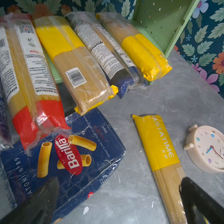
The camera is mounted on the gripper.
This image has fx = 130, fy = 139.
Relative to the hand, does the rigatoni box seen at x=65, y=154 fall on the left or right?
left

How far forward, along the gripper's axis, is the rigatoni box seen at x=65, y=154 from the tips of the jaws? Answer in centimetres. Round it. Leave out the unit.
12

